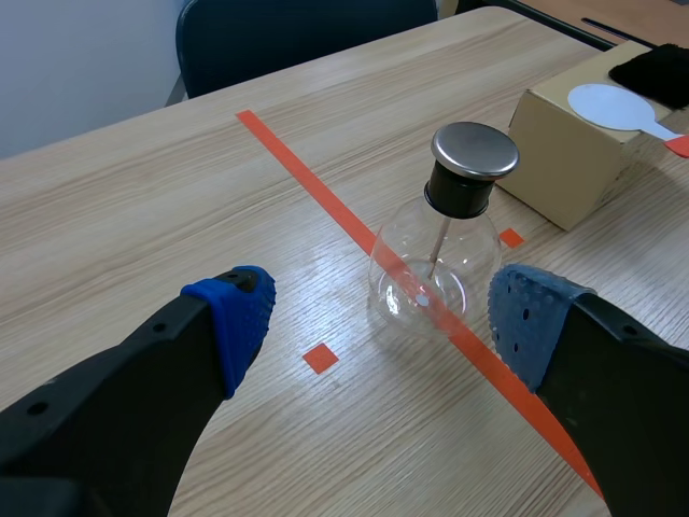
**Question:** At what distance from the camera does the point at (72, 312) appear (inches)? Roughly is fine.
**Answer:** ~13 in.

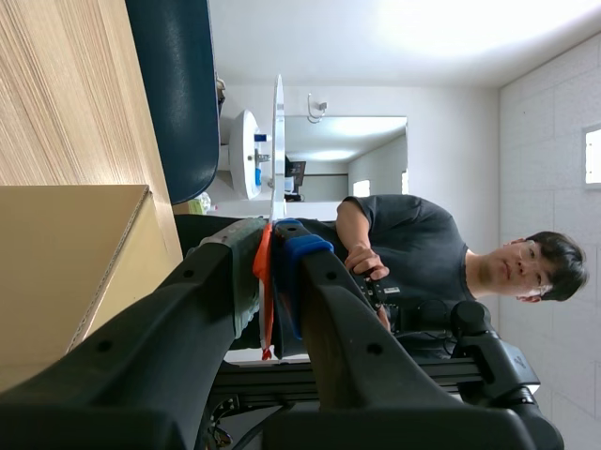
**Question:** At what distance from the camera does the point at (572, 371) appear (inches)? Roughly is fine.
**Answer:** ~79 in.

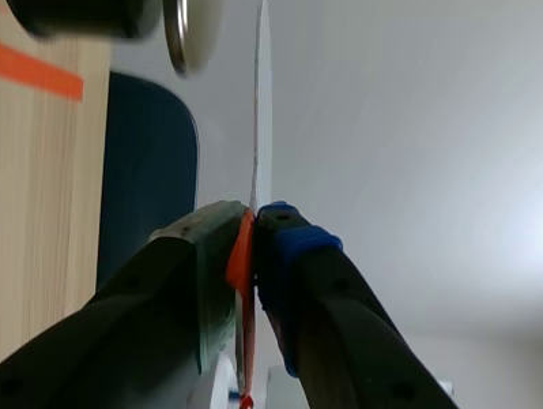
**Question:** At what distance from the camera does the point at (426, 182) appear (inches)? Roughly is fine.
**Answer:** ~62 in.

